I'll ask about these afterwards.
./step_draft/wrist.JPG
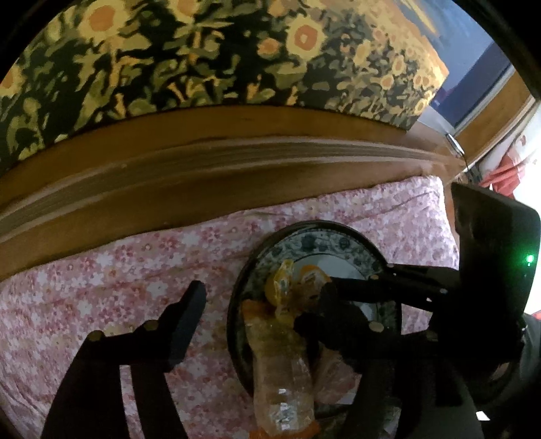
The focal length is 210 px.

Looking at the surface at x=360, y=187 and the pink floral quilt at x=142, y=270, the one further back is the surface at x=360, y=187.
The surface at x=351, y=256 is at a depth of 187 mm.
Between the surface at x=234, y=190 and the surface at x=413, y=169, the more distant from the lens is the surface at x=413, y=169.
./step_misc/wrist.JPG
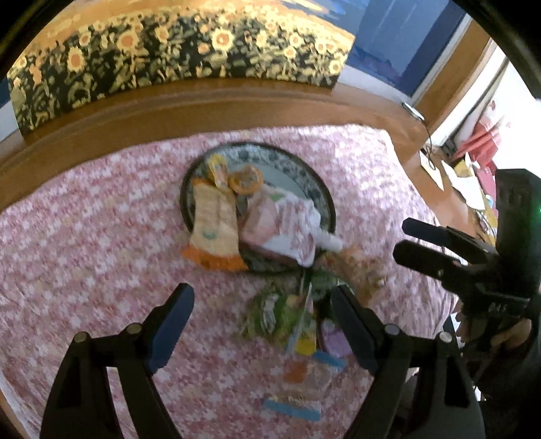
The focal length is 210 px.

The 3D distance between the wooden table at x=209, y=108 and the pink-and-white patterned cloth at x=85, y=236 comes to 198 mm.
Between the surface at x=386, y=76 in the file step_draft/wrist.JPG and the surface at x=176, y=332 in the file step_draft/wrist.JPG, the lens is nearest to the surface at x=176, y=332 in the file step_draft/wrist.JPG.
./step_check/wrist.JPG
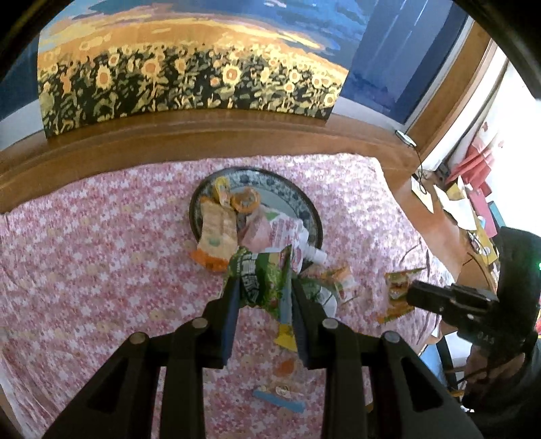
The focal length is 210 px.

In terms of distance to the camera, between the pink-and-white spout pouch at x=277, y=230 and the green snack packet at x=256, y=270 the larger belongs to the pink-and-white spout pouch.
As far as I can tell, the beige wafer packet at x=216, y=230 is 205 mm from the camera.
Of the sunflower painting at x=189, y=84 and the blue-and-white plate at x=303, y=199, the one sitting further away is the blue-and-white plate.
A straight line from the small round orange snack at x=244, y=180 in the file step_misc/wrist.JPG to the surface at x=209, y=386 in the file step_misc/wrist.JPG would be 205 mm long.
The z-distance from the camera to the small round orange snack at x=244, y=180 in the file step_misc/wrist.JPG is 219 mm.
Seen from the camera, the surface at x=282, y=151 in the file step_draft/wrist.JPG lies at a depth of 118 mm.
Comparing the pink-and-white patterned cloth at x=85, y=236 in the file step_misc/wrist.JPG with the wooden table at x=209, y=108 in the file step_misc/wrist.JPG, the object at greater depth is the wooden table.
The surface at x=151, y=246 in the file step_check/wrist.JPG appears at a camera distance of 205 mm.
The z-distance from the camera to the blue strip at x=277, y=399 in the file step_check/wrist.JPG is 143 mm.
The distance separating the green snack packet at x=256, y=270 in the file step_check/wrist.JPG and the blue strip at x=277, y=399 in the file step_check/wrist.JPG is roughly 136 mm.
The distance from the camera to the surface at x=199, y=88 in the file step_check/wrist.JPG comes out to 223 mm.
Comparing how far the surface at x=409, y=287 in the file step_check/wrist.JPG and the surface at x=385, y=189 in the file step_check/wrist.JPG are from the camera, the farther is the surface at x=385, y=189 in the file step_check/wrist.JPG.
